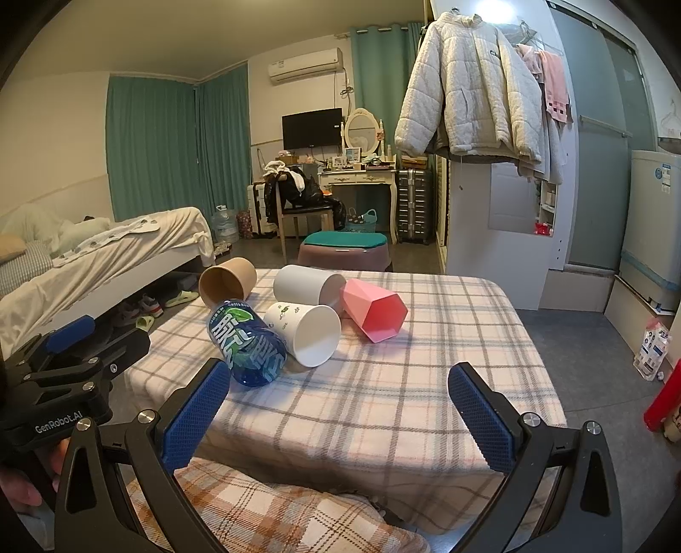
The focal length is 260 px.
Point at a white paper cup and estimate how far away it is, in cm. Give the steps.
Position in the image: (308, 329)
Endpoints: (285, 344), (331, 308)
Apparent size = sqrt((331 - 285)^2 + (344 - 308)^2) = 58 px
Actual size: about 6.7 cm
Distance = focal length * actual size / apparent size = 260 * 6.7 / 58 = 30.0 cm
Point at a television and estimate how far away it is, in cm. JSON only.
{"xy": [310, 129], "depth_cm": 260.5}
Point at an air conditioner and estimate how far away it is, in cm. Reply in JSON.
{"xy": [315, 64], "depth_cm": 215.6}
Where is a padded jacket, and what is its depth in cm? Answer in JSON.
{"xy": [469, 79], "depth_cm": 75.3}
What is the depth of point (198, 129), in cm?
301.4
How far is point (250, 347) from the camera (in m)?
0.246
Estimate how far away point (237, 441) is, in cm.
22.3
